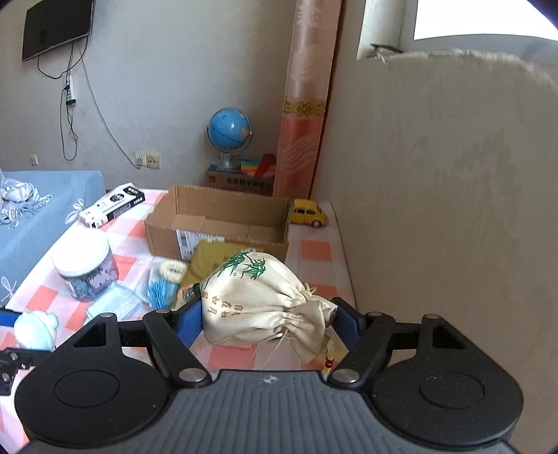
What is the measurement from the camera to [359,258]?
39.5 centimetres

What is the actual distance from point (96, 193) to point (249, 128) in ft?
2.374

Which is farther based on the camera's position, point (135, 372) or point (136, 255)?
point (136, 255)

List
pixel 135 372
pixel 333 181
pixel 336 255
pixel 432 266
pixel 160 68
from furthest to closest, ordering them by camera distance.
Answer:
1. pixel 160 68
2. pixel 333 181
3. pixel 336 255
4. pixel 432 266
5. pixel 135 372

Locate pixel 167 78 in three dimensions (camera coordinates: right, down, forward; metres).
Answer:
(-0.534, -0.830, 1.083)

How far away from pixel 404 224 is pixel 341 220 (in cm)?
26.1

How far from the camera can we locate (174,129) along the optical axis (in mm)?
1253

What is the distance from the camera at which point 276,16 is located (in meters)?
0.891

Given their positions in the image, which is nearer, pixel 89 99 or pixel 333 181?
pixel 333 181

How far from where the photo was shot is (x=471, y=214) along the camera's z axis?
0.155m

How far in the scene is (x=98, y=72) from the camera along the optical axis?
101.3 centimetres

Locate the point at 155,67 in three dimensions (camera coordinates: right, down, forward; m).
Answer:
(-0.603, -0.892, 1.044)

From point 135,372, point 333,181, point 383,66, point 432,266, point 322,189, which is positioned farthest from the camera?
point 322,189

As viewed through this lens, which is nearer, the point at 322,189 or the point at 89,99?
the point at 322,189

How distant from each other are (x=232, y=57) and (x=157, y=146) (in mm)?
642

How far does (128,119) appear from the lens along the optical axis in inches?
47.64

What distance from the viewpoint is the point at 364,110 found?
0.432 m

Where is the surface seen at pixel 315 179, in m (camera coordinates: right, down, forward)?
(0.167, -0.216, 0.926)

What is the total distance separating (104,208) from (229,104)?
93.9 cm

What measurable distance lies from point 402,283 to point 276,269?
0.187 metres

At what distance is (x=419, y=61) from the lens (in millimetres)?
218

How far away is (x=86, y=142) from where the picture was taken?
1.272 metres

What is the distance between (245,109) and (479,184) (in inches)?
48.82
